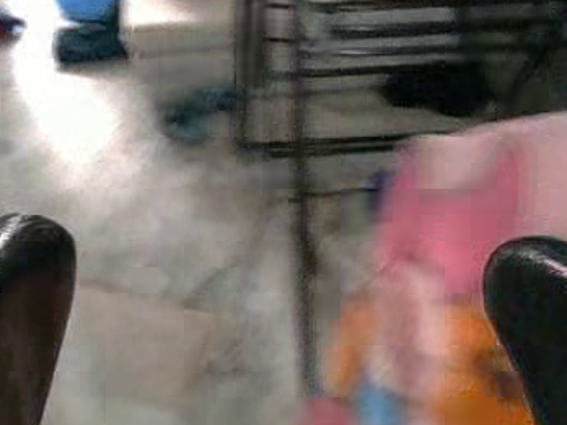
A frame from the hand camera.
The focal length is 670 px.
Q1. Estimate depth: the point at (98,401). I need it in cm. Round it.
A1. 95 cm

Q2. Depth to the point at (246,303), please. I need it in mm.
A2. 1122 mm

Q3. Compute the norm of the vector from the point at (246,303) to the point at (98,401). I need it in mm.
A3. 296 mm

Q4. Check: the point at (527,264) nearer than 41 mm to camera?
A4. no

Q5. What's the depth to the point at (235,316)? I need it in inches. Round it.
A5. 43 in

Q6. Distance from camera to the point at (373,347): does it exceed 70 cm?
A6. no

